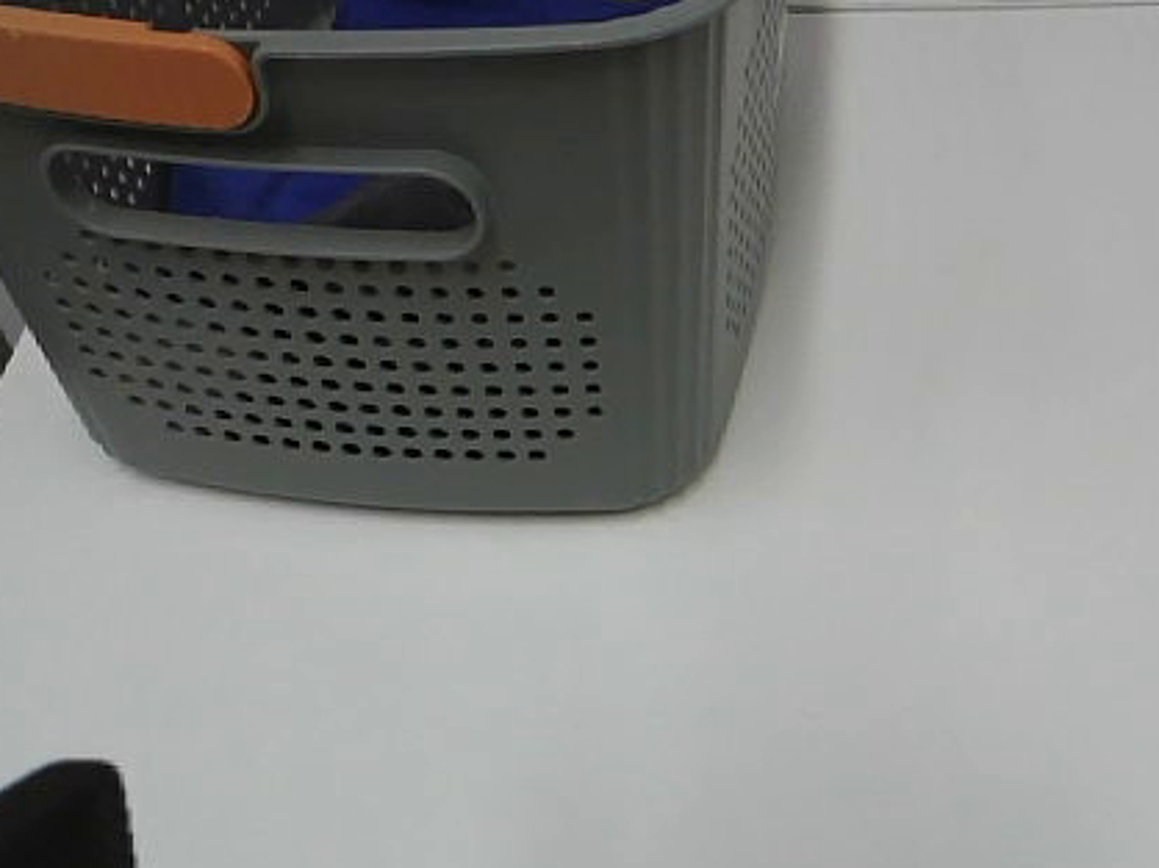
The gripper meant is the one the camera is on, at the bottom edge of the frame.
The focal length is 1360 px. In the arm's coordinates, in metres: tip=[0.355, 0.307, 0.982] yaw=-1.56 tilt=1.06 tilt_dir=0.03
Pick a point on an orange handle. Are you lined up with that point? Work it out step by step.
Orange handle: at (23, 40)
Going straight down, the gripper lands: below the image
Offset right in the image ≈ -0.155 m
Offset up in the image ≈ 0.235 m
Image right, in the arm's axes = (cos(yaw), sin(yaw)) = (cos(-1.56), sin(-1.56)) = (0.011, -1.000)
Image up, in the arm's axes = (-sin(yaw), cos(yaw)) = (1.000, 0.011)
Move = offset right × image right + offset up × image up = -0.155 × (0.011, -1.000) + 0.235 × (1.000, 0.011) = (0.233, 0.158) m
Goal = tip + move = (0.355, 0.307) + (0.233, 0.158) = (0.588, 0.465) m
Distance to move = √(0.233² + 0.158²) = 0.282 m
Lined up (within 0.02 m)? 0.282 ≥ 0.02, so no
